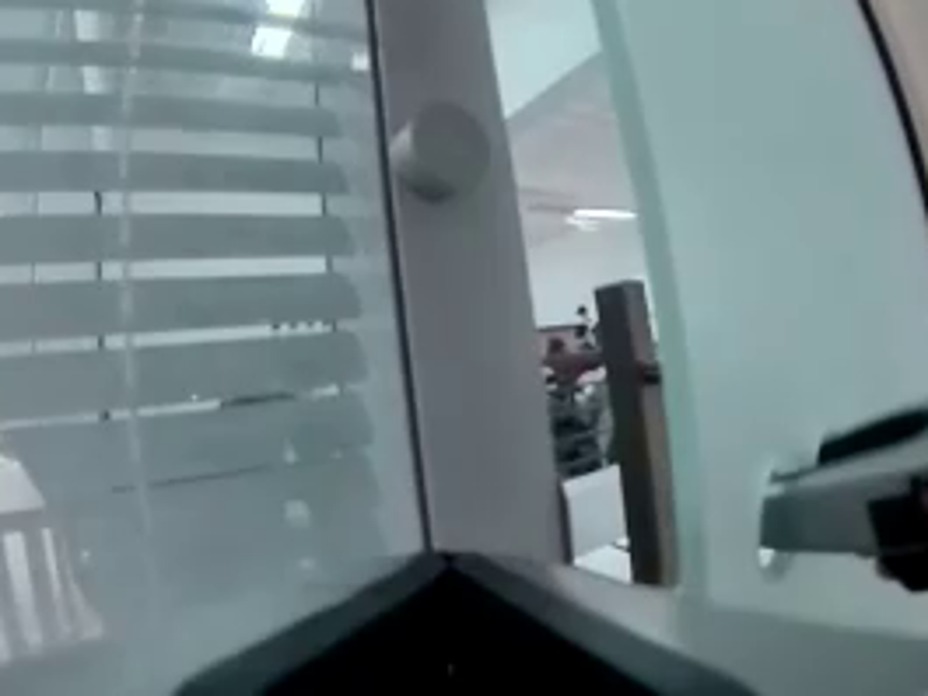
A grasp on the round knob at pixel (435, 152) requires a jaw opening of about 2.9 cm.
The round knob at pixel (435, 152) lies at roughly 15.2 cm from the camera.
